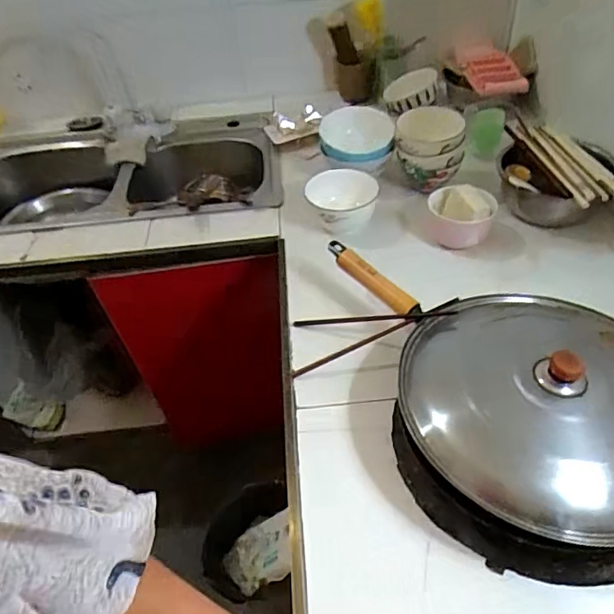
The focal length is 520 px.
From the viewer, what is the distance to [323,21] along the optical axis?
43.03 inches

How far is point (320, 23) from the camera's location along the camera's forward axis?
43.62 inches

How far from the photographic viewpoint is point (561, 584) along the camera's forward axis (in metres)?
0.493

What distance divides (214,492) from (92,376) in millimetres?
536

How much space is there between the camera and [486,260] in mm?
866

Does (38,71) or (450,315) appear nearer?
(450,315)

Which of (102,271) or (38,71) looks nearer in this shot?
(102,271)

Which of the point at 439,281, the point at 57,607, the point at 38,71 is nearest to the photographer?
the point at 57,607

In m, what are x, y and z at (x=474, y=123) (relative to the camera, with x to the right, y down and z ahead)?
(0.327, -0.354, 1.017)

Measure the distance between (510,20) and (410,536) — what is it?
1.142m

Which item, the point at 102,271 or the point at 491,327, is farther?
the point at 102,271

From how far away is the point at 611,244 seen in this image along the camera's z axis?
823mm

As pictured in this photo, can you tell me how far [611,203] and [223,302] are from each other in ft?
2.360

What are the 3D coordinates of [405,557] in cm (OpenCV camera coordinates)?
(10.4, 26.5, 52.2)

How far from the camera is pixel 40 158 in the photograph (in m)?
1.308

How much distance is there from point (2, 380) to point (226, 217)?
0.878 metres

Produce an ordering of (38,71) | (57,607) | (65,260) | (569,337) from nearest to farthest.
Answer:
(57,607) < (569,337) < (65,260) < (38,71)

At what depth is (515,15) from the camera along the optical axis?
45.40 inches

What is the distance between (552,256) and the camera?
32.94 inches

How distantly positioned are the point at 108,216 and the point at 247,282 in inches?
11.36

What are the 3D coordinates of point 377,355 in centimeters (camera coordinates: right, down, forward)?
(9.9, 6.8, 71.3)

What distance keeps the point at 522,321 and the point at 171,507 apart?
0.948m

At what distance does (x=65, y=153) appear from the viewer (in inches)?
50.89
